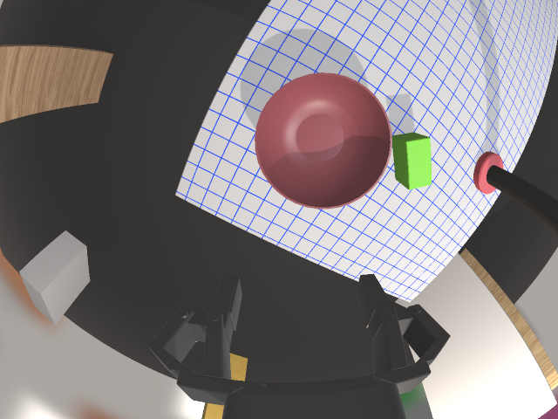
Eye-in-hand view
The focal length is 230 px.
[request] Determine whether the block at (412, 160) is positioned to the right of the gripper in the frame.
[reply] yes
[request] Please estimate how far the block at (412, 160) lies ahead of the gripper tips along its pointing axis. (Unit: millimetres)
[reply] about 204 mm
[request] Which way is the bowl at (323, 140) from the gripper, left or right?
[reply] right
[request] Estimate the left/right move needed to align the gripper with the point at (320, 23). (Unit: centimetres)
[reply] right 4.6 cm
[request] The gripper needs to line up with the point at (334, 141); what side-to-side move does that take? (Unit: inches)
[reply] right 2.7 in
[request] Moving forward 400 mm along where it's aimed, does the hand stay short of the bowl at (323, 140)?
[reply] no
